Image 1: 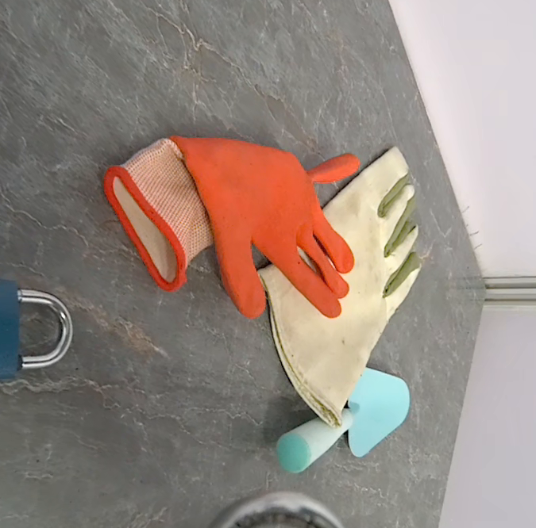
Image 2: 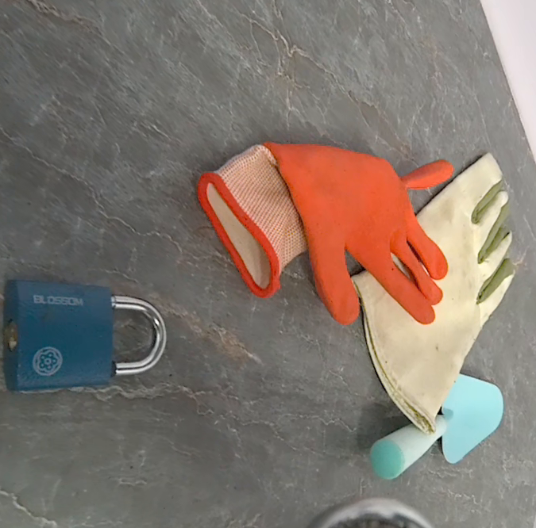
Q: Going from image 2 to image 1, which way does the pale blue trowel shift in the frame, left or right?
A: left
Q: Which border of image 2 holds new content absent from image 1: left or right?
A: left
